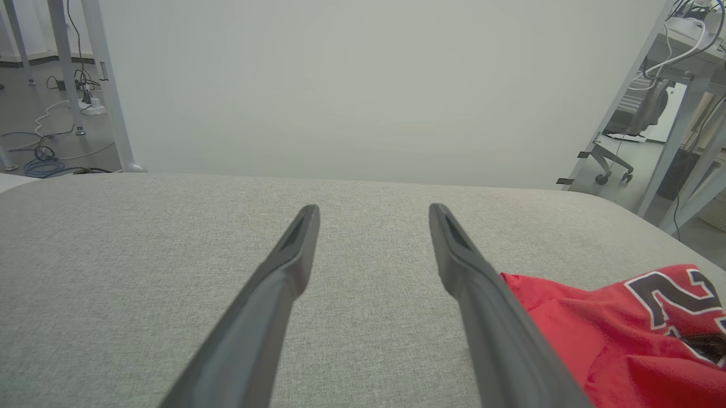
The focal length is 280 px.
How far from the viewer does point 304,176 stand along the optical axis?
69.4 cm

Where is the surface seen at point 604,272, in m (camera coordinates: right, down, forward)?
(0.305, 0.099, 0.337)

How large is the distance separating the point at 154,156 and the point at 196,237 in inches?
18.41

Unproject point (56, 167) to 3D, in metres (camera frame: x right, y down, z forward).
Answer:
(-1.133, -0.098, 0.968)

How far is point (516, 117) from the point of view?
703 mm

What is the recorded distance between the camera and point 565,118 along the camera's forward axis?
2.389 ft

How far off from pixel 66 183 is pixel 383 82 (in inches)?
21.80

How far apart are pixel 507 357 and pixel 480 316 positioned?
11 millimetres

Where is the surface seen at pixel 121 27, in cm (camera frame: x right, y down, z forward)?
(-43.5, -30.1, 47.6)

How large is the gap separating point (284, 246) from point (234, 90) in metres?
0.582

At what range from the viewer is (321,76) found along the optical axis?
57.5 centimetres

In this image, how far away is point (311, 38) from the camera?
53.5 cm

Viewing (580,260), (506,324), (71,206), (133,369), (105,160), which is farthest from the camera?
(105,160)

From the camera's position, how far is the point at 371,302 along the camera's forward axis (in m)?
0.243

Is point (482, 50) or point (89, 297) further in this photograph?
point (482, 50)

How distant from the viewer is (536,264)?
325 mm

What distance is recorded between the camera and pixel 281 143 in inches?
25.20

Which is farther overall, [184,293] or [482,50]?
[482,50]

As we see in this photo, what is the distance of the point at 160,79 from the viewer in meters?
0.532

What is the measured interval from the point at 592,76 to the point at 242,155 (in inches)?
34.71

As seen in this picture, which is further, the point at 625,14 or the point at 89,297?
the point at 625,14

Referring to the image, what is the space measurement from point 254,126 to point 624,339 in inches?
26.03

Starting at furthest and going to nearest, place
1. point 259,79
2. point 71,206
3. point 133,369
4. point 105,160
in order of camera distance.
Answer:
point 105,160, point 259,79, point 71,206, point 133,369
